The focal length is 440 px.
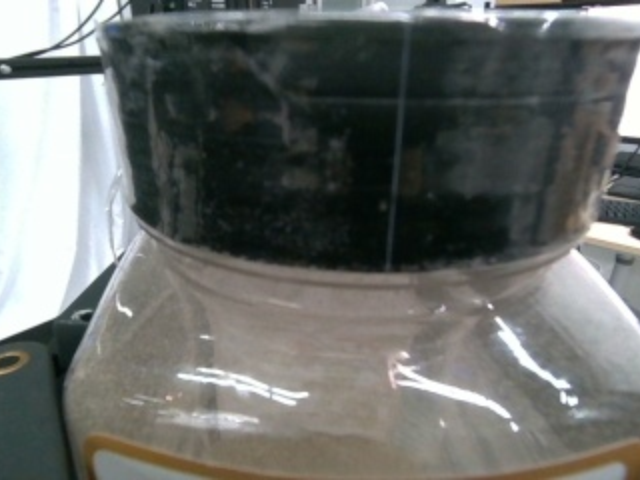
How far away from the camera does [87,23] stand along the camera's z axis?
1.506m

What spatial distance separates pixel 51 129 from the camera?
154.3cm

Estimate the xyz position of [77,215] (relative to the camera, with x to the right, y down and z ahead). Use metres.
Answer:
(-0.983, -0.101, 1.683)

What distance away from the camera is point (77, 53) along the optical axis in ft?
3.326

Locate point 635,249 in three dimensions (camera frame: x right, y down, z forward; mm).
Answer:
(694, 20, 1010)

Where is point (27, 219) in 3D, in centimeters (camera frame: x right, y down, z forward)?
(-110.2, -7.9, 154.8)

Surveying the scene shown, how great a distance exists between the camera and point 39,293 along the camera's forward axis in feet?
5.370

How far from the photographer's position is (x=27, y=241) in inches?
61.53

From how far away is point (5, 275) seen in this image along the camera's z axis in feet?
5.008

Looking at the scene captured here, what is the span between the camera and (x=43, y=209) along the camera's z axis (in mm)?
1588

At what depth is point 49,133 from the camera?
154.3 cm

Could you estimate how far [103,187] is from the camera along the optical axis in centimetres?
167.8
